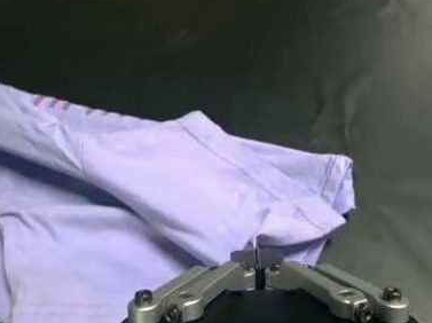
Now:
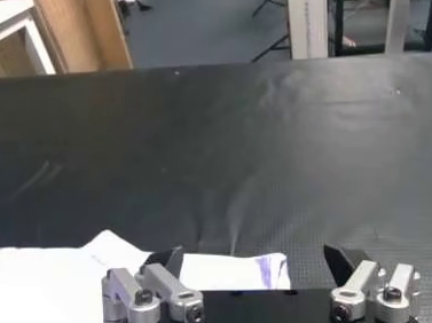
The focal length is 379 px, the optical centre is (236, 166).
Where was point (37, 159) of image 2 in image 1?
[174, 26]
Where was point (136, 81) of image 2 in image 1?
out of view
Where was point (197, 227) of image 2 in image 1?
[316, 104]
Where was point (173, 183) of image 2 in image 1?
[296, 67]
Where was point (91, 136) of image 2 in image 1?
[221, 15]
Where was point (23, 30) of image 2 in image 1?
out of view
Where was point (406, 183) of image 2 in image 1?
out of view
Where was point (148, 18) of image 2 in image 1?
out of view
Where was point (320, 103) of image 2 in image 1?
out of view
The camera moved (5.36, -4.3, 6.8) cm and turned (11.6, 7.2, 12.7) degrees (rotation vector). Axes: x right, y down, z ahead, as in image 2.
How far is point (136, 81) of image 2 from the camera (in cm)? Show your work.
Match in image 1: out of view, so can't triangulate
Estimated depth ≈ 52.4 cm
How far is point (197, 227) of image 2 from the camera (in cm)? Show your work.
Match in image 1: (316, 104)
Lens distortion: small
Without the rotation = (316, 104) rotated by (-11.6, -7.2, -12.7) degrees = (260, 171)
Parallax in x = 260 - 197 = 63 px
Pixels from centre = 260 - 236 = 24 px
Depth = (focal length × move right - pixels from centre × move ahead) / parallax = (379 × 5.36 - 24 × 6.8) / 63 = (2031.44 - 163.2) / 63 = 1868.24 / 63 = 29.7 cm
